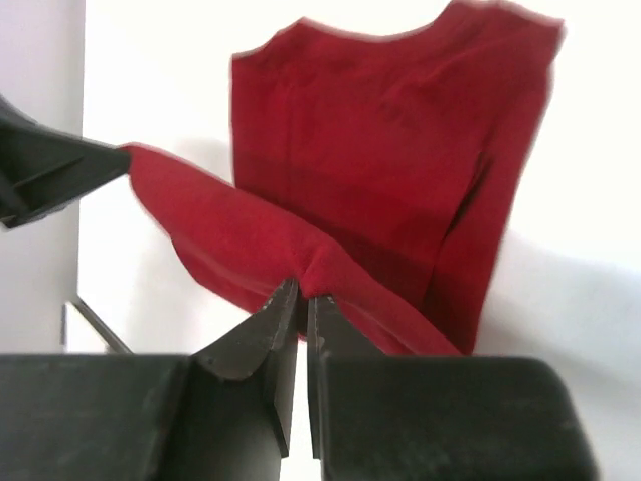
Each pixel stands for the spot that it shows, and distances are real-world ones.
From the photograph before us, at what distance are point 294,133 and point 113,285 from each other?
0.474 m

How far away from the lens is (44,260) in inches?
28.21

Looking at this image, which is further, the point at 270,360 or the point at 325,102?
the point at 325,102

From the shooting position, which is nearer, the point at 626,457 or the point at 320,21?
the point at 626,457

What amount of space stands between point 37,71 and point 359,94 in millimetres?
598

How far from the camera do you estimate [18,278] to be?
0.696 metres

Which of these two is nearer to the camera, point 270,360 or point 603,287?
point 270,360

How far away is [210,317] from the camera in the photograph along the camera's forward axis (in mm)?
462

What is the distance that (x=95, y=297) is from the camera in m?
0.701

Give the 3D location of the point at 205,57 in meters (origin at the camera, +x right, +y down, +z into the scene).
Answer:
(-0.126, -0.200, 0.432)

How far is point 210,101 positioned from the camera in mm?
431

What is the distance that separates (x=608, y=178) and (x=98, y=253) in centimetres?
71.1

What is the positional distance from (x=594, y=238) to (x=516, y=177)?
0.174 feet

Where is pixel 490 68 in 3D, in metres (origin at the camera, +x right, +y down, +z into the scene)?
(0.100, -0.101, 0.231)

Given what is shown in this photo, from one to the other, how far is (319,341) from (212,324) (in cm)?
40.0

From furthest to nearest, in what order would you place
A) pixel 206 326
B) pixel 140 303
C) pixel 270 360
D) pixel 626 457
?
1. pixel 140 303
2. pixel 206 326
3. pixel 626 457
4. pixel 270 360

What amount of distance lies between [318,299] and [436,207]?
160 millimetres

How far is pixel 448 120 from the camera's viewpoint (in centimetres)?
24.8

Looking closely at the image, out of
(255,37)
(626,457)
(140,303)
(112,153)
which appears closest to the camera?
(626,457)

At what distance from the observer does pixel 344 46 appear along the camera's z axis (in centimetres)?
30.0

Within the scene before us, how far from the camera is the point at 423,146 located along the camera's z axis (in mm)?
258

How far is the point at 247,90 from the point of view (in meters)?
0.366

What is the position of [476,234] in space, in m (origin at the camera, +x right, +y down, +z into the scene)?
(0.098, -0.003, 0.246)
